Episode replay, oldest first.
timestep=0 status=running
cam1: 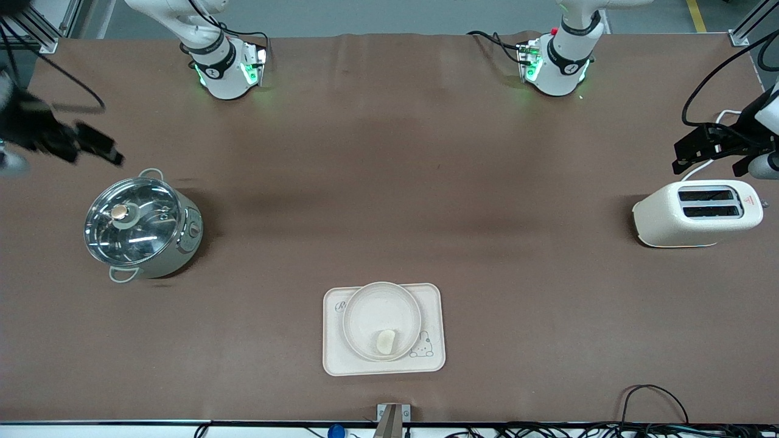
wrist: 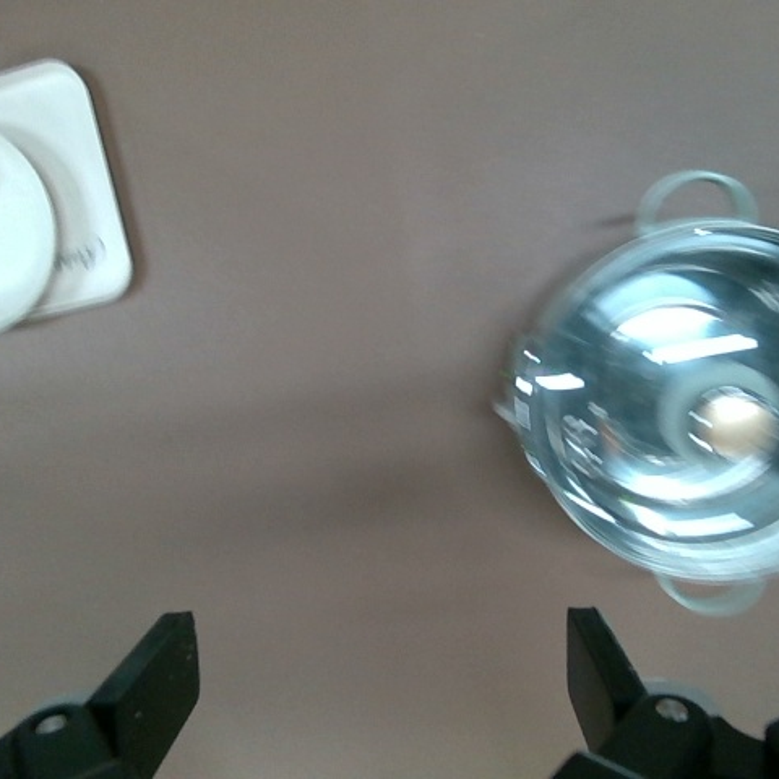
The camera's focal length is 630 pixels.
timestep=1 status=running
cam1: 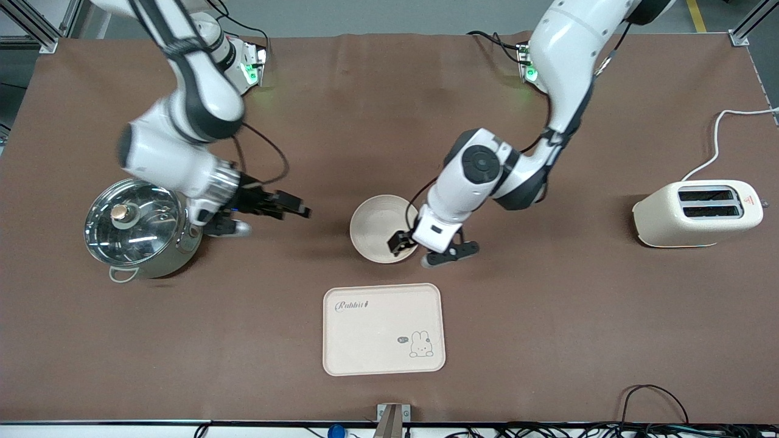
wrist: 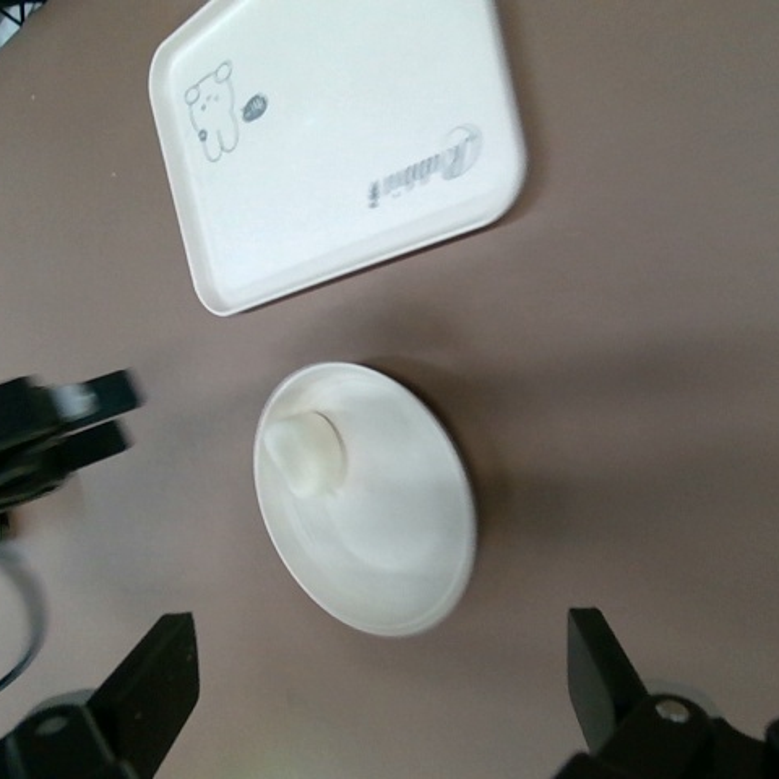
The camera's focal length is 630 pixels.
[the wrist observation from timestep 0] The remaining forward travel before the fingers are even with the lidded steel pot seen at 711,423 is 21.4 cm.
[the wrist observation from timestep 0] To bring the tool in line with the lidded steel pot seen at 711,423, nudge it right.
